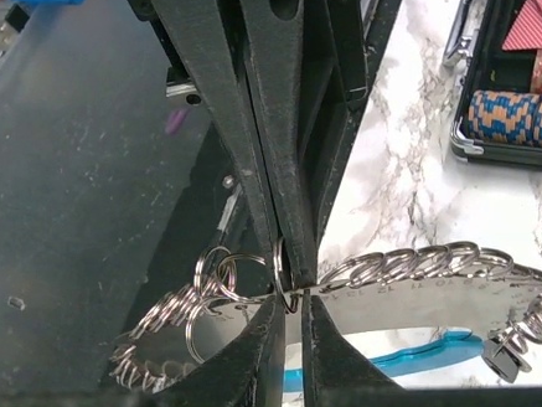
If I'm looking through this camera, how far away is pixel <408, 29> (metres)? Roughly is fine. 0.49
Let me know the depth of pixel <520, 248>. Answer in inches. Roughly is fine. 14
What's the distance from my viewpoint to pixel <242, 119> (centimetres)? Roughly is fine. 14
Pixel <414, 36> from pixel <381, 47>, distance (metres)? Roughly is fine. 0.03
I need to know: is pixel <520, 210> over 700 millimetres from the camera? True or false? False
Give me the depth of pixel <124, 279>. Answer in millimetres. 462
